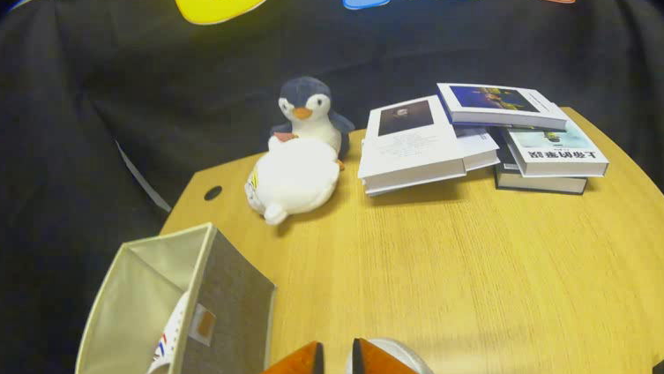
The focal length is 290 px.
**From where the camera sits, does the table at (471, 273) lie nearer than the storage box at (180, 326)? Yes or no?**
No.

**Let me know whether pixel (431, 54) is farther from the camera than 1 m. Yes or no?**
No.

**Which is at a greater distance from the camera, the plush penguin at (299, 159) or pixel (396, 296)? Answer in a sentence.**
It would be the plush penguin at (299, 159).

**How far away from the viewer does pixel (309, 50) sit? Answer in m. Tell me briefly.**
About 0.667 m.

**Estimate depth: pixel (210, 332). Answer in m. Tell me briefly.**
0.235 m from the camera.

